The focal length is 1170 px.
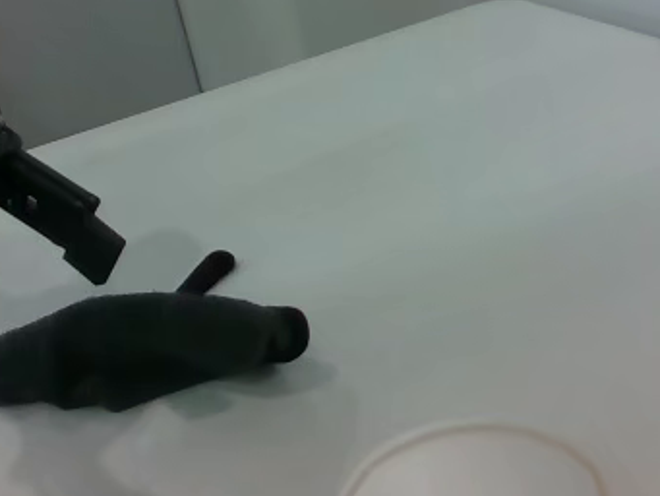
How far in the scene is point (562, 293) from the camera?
482 millimetres

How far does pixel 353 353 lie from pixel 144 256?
0.157m

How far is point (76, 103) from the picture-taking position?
1450 mm

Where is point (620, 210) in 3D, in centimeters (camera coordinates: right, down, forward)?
(13.2, -1.7, 53.8)

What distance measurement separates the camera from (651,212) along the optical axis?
53.1 cm

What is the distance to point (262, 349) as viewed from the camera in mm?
443

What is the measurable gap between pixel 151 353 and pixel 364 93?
0.324m

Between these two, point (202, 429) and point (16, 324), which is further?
point (16, 324)

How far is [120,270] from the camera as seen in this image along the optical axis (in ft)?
1.880

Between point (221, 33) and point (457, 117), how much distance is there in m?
0.799

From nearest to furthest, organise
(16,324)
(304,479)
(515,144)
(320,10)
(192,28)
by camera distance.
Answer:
(304,479)
(16,324)
(515,144)
(320,10)
(192,28)

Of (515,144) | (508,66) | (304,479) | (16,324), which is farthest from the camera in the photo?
(508,66)

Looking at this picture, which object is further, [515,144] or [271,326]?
[515,144]

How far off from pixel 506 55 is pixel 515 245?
0.255 meters

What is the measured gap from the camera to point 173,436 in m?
0.440

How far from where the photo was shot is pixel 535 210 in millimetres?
552

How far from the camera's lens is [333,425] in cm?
42.9

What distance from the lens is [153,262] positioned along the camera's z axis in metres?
0.573

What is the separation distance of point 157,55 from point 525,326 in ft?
3.480

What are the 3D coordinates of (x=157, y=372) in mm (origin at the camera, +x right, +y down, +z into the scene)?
(-67, 49, 458)

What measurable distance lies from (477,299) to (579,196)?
0.098 metres

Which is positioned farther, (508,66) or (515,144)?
(508,66)

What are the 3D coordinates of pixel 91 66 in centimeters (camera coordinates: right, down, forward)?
(-29.4, -22.4, 143.2)
